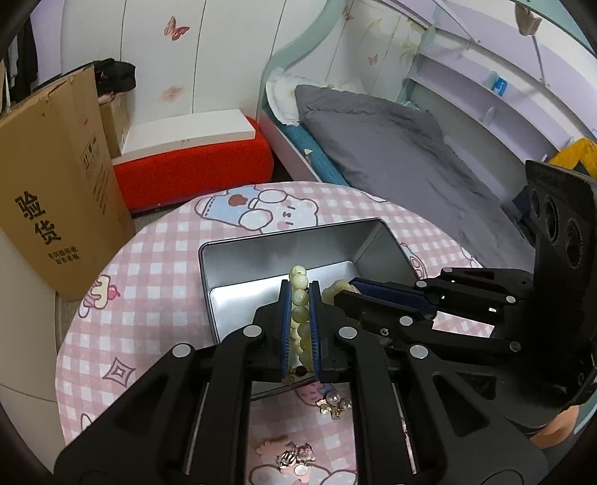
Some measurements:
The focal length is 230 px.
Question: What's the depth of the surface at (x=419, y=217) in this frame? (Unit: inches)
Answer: 12.3 inches

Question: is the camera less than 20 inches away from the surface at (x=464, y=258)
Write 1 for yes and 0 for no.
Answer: 1

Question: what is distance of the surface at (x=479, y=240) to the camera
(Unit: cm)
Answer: 65.8 centimeters

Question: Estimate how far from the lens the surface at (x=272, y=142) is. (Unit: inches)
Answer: 43.6 inches

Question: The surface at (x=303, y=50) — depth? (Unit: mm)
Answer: 979 millimeters

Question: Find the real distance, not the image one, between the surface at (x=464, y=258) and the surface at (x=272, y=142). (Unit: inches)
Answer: 40.6 inches

